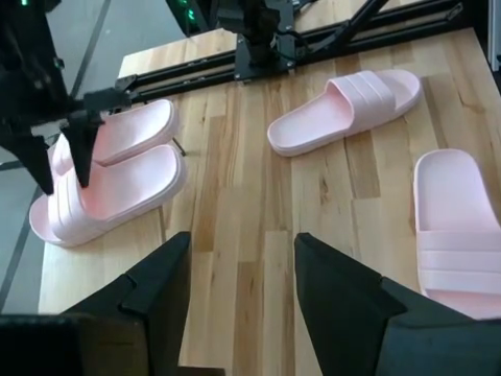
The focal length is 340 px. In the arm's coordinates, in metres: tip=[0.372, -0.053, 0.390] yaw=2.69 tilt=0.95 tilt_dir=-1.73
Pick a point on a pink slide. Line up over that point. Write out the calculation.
Pink slide: at (471, 280)
Where the gripper would land: (344, 357)
Gap right in the image ≈ 0.154 m
Gap up in the image ≈ 0.068 m
Image right, in the arm's axes = (cos(yaw), sin(yaw)) = (cos(2.69), sin(2.69)) = (-0.900, 0.436)
Image up, in the arm's axes = (-sin(yaw), cos(yaw)) = (-0.436, -0.900)
Move = gap right × image right + gap up × image up = 0.154 × (-0.900, 0.436) + 0.068 × (-0.436, -0.900) = (-0.168, 0.006) m
Goal = tip + move = (0.372, -0.053) + (-0.168, 0.006) = (0.204, -0.047) m
Distance to move = √((-0.168)² + 0.006²) = 0.168 m
Lined up already (within 0.02 m)? 0.168 ≥ 0.02, so no
